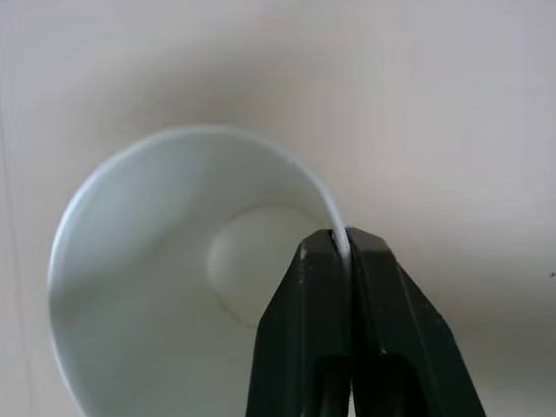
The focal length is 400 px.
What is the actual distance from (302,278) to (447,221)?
0.127 meters

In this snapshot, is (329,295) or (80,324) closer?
(329,295)

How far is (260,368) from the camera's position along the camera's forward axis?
60mm

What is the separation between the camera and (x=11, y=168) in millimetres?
257

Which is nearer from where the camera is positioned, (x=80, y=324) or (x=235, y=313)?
(x=80, y=324)

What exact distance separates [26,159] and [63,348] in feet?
0.666

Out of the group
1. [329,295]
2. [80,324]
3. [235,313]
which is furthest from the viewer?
[235,313]

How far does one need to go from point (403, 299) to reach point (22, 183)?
0.262 metres

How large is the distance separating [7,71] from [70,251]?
9.10 inches

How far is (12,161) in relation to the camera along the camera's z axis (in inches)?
10.12

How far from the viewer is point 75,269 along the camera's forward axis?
3.87 inches

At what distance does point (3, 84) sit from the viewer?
26.4 centimetres

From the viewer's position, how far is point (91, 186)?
0.097 metres

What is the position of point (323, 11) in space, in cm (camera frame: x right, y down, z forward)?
(2.3, -9.9, 19.9)

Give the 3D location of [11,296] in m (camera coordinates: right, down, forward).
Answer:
(-0.165, 0.055, 0.250)

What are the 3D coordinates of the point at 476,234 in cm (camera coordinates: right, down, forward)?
(8.7, 1.2, 17.1)

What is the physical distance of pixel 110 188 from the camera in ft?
0.325

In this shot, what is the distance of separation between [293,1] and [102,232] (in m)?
0.160

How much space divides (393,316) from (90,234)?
75mm

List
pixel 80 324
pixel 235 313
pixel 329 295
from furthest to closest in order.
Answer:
pixel 235 313 > pixel 80 324 > pixel 329 295

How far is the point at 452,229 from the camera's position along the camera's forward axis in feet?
0.571

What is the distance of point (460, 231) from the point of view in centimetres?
17.3
